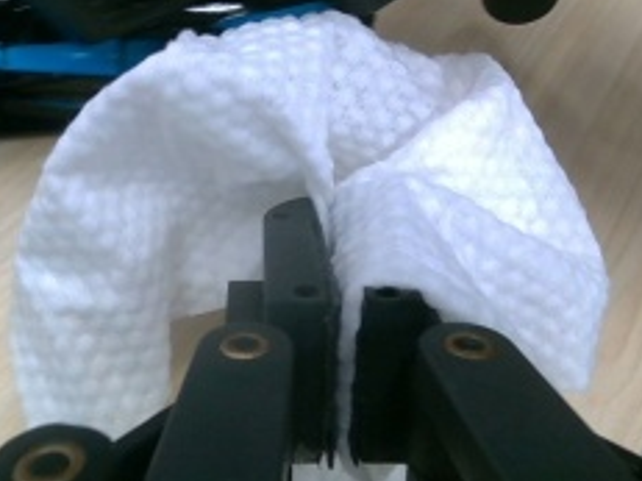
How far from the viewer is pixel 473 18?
210 mm

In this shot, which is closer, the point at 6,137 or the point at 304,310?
the point at 304,310

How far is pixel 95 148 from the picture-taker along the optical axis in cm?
8.8

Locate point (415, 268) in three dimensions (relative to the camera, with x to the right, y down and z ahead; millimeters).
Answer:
(11, 3, 76)

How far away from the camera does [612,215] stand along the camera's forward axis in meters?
0.200

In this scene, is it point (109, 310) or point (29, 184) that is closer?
point (109, 310)

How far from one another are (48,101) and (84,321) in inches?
2.32

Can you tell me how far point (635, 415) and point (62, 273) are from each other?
0.157 m

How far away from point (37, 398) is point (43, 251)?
28 millimetres

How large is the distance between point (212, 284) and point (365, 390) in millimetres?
39

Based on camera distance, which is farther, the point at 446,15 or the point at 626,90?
the point at 626,90

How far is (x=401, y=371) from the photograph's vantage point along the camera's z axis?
0.233ft

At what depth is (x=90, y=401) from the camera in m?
0.097

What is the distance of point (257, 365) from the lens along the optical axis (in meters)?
0.060

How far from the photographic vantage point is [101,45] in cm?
12.4

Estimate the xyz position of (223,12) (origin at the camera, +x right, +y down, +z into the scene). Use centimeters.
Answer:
(-2.1, -4.9, 12.5)

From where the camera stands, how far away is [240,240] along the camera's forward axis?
0.324 ft

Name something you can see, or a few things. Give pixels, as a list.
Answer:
- white wipe (315,198)
